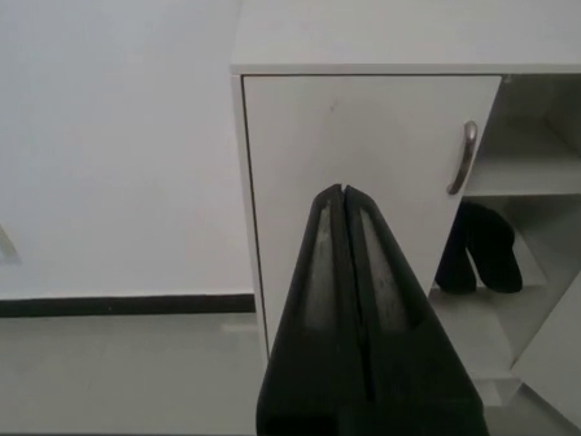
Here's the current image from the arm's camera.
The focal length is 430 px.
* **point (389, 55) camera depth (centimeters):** 44
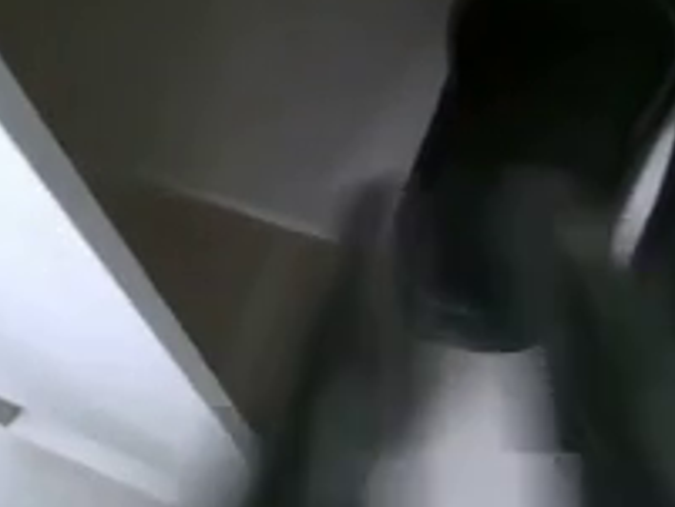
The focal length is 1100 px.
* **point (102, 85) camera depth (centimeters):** 50
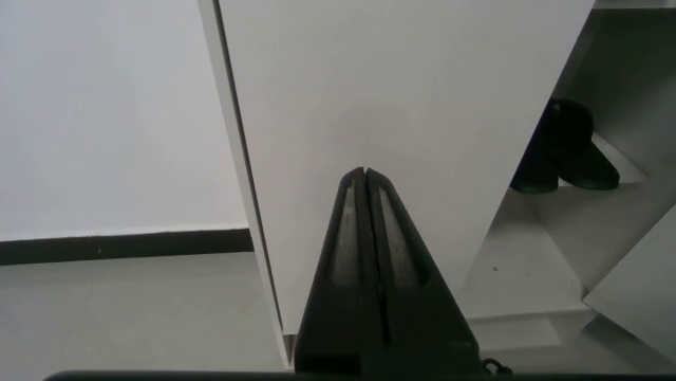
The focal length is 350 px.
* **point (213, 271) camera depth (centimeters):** 82
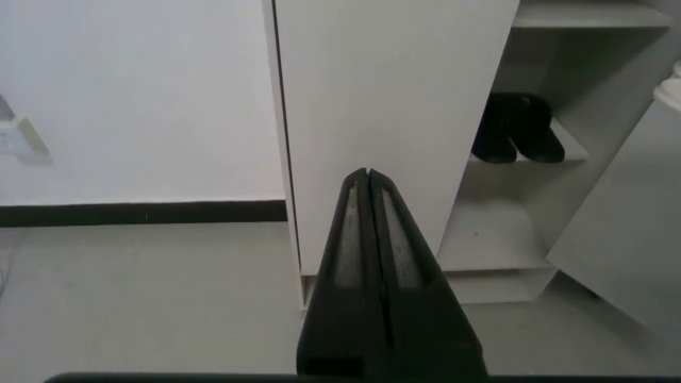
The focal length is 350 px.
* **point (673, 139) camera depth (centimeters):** 51
